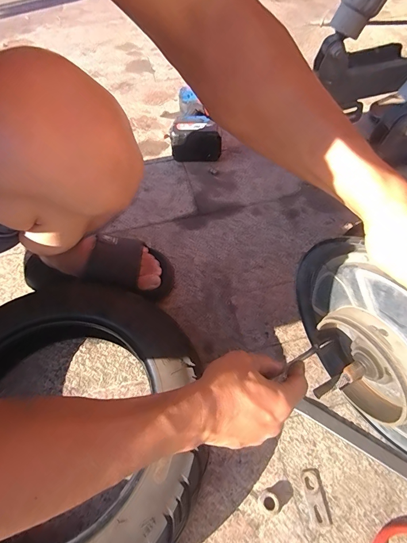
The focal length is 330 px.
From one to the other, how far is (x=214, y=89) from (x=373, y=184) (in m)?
0.148

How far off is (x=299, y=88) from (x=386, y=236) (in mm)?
134

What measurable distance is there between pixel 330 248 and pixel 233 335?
0.219m

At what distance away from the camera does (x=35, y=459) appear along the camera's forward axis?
0.197 metres

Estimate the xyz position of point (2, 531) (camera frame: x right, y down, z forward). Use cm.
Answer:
(-11.2, 14.4, 18.4)

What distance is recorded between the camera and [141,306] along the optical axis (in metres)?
0.466

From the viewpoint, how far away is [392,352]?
0.293m

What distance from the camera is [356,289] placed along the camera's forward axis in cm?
33.5

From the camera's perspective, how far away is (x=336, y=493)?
1.293 feet

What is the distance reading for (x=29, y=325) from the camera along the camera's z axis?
461 mm

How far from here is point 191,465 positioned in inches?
13.93

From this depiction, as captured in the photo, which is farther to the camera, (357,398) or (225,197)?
(225,197)

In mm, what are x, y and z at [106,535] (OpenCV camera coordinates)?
(-95, 257, 322)

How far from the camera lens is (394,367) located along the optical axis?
11.41 inches

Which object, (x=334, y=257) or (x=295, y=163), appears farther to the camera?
(x=334, y=257)

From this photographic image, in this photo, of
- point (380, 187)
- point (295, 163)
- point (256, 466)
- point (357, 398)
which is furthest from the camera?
point (256, 466)

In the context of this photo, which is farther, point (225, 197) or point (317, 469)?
point (225, 197)

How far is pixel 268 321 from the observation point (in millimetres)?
527

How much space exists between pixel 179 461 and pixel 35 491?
0.625 ft

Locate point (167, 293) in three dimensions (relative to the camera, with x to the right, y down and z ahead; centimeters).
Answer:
(-6.0, 3.7, 54.9)

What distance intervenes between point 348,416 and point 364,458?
0.164 ft

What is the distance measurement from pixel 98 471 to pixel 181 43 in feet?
1.025

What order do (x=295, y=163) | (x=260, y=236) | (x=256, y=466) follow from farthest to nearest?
1. (x=260, y=236)
2. (x=256, y=466)
3. (x=295, y=163)
